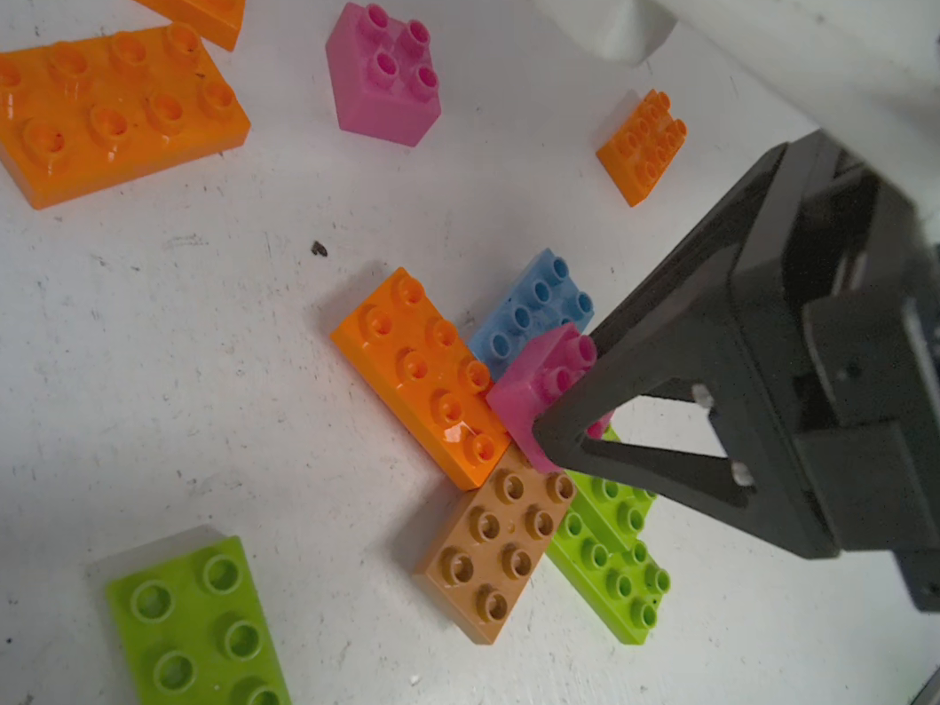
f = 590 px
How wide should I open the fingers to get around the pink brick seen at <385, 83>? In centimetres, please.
3.6
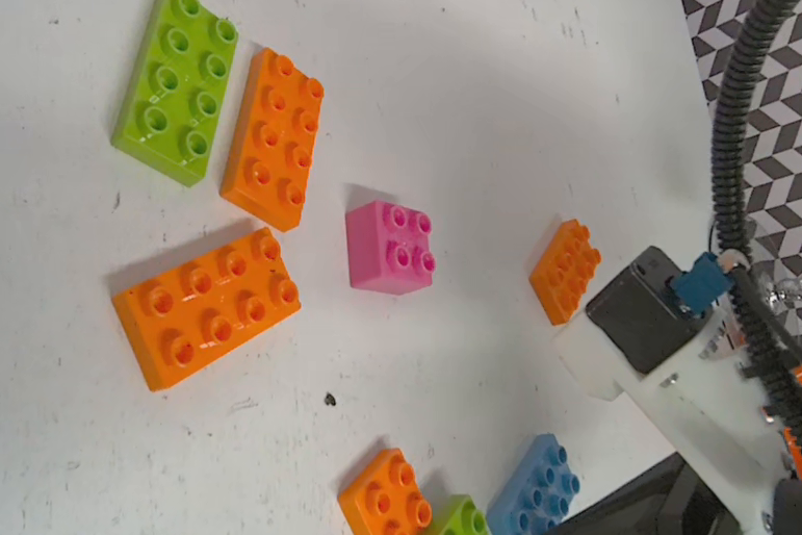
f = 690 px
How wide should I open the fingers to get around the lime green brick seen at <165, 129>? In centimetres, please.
3.2
